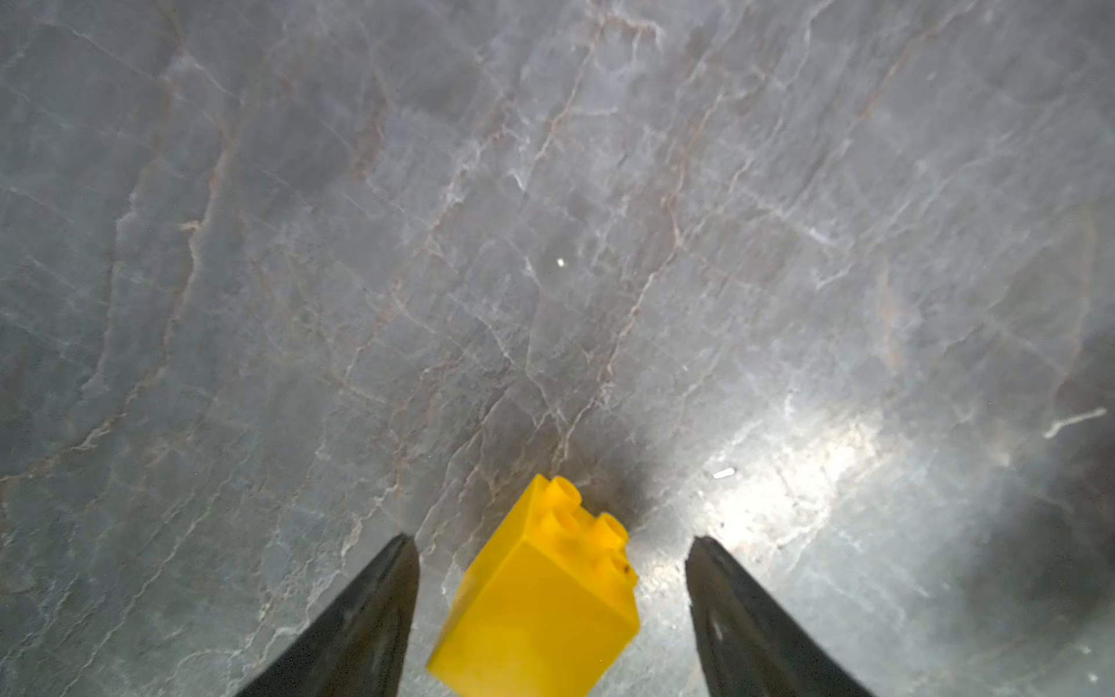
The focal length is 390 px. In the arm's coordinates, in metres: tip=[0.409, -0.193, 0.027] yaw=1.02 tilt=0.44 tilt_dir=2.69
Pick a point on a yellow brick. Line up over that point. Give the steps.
Yellow brick: at (543, 610)
Going straight down, the gripper lands at: (554, 571)
Error right in the picture ≈ -0.001 m
Error up in the picture ≈ 0.000 m
Picture right, in the arm's axes = (cos(yaw), sin(yaw)) = (cos(1.02), sin(1.02)) = (0.523, 0.852)
Picture up, in the arm's axes = (-sin(yaw), cos(yaw)) = (-0.852, 0.523)
Move = error right × picture right + error up × picture up = -0.001 × (0.523, 0.852) + 0.000 × (-0.852, 0.523) = (-0.001, -0.001) m
Goal = tip + move = (0.409, -0.193) + (-0.001, -0.001) = (0.408, -0.194) m
Distance to move = √((-0.001)² + (-0.001)²) = 0.001 m
Lined up before moving (within 0.02 m)? 0.001 < 0.02, so yes
